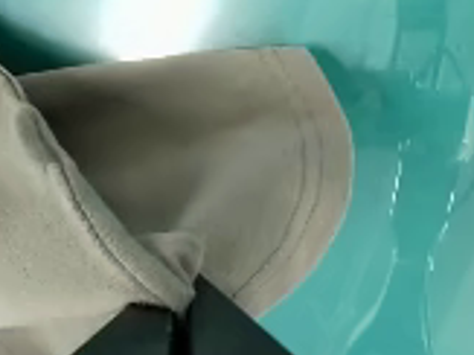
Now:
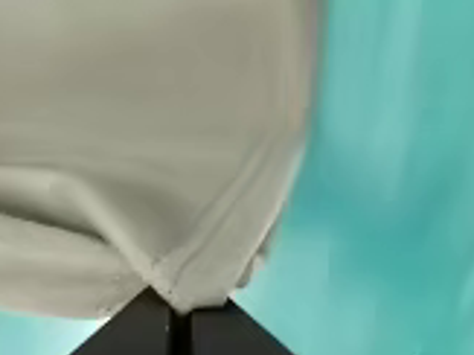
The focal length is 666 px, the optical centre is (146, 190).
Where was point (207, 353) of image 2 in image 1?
on the gripper
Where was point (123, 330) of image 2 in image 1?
on the gripper
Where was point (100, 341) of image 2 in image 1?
on the gripper
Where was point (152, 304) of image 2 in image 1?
on the gripper
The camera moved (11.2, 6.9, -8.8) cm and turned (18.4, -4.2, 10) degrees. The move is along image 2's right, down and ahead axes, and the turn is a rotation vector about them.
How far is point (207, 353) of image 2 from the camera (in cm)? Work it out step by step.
In image 1: it moves with the camera, so can't triangulate
Depth ≈ 12.1 cm
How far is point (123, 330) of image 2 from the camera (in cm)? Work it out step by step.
In image 1: it moves with the camera, so can't triangulate
Depth ≈ 13.0 cm
